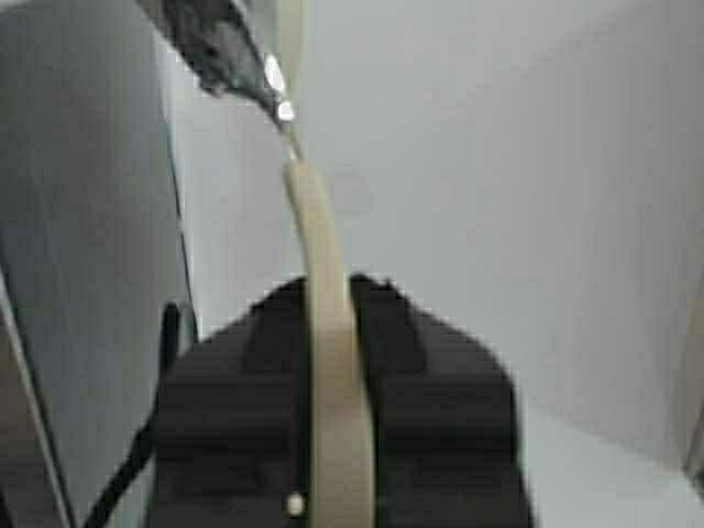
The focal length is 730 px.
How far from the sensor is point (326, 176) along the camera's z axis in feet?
3.45

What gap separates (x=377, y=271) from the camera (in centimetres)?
110.5
